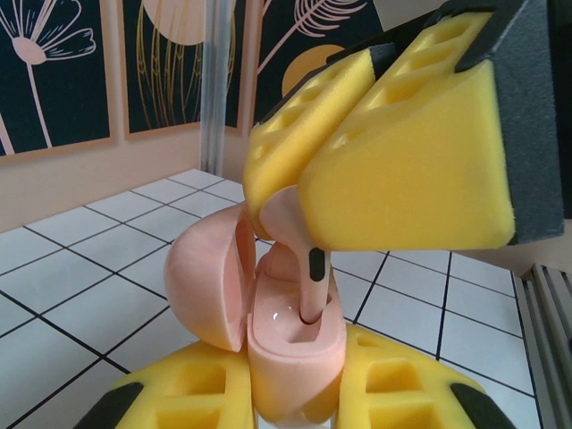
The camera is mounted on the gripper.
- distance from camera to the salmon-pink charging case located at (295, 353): 0.064 meters
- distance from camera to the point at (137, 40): 0.616 meters
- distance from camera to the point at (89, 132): 0.588 meters
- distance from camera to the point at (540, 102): 0.066 meters
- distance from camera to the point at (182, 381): 0.067 meters
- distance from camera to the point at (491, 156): 0.060 meters
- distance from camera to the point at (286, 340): 0.070 meters
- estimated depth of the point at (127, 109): 0.642 meters
